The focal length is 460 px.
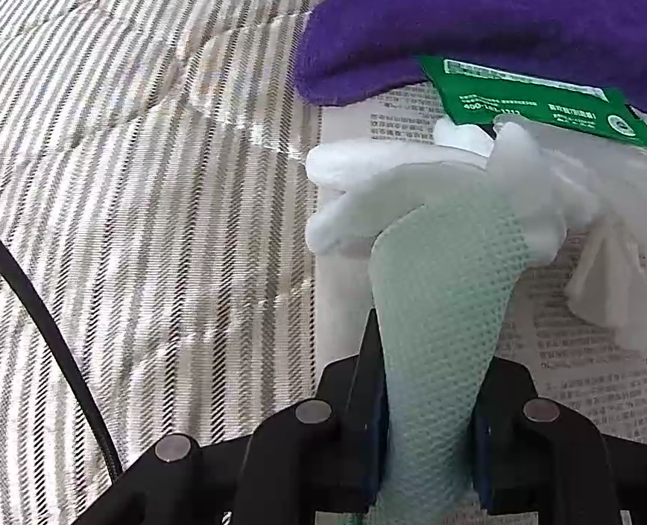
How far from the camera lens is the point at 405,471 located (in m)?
0.085

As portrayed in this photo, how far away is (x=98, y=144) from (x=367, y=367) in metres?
0.149

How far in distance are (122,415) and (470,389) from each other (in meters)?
0.108

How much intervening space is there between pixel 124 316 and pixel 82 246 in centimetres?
3.3

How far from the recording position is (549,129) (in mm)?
178

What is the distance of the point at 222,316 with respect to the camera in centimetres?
15.0

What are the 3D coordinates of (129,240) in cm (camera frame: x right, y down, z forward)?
(-7.2, -0.6, 15.8)

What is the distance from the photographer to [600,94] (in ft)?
0.664

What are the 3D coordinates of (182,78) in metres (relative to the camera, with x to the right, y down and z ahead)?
(-0.068, -0.081, 0.193)

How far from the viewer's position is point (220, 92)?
0.190 meters

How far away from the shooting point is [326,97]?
0.607 feet

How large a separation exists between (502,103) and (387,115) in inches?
2.10

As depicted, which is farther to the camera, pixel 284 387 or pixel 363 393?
pixel 284 387

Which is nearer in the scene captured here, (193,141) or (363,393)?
(363,393)

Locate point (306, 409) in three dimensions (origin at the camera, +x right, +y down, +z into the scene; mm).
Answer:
(-4, 27, 83)

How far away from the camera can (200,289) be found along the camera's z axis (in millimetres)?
153

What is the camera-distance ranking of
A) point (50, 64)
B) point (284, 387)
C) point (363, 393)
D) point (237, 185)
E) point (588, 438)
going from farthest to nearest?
point (50, 64), point (237, 185), point (284, 387), point (363, 393), point (588, 438)

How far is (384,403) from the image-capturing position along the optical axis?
89mm

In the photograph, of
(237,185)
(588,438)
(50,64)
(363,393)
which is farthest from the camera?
(50,64)

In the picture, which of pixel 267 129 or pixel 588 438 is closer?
pixel 588 438

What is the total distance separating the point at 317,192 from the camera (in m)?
0.170

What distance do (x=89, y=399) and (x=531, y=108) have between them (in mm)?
216
